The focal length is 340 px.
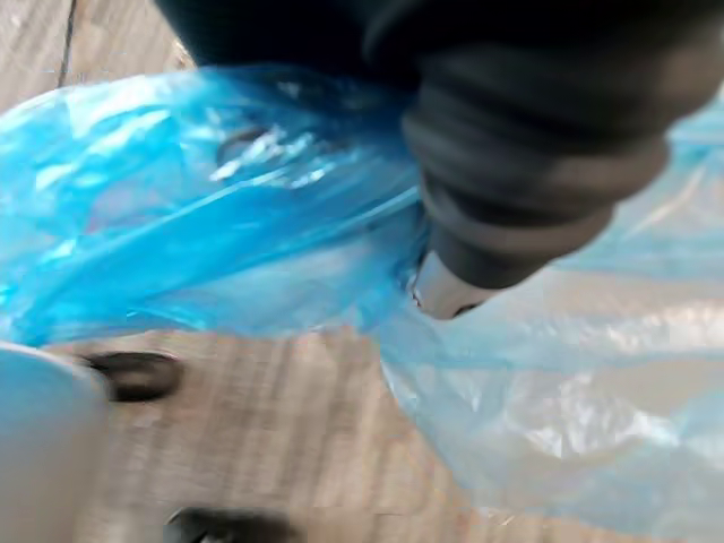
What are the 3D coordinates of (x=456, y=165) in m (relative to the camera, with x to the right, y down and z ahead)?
(0.015, -0.021, 0.062)

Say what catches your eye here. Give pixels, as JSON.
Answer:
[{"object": "bag", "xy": [203, 226]}]

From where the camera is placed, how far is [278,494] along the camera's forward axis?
0.53 m

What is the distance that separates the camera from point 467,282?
9.1 cm

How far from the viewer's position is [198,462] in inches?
19.82

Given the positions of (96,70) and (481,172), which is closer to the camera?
(481,172)

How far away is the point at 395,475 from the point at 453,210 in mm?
639

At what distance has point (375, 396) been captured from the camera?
60.3 cm

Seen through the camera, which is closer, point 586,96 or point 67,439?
point 586,96

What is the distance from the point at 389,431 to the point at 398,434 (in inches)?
0.76

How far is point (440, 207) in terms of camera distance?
7.2 centimetres

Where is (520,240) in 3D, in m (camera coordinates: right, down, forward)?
(0.031, -0.008, 0.072)

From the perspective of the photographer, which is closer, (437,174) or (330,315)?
(437,174)

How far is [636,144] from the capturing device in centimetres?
5.4

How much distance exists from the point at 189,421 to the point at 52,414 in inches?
16.10

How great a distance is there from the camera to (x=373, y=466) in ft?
1.93

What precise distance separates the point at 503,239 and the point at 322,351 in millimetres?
536

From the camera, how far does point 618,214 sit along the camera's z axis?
16.4cm
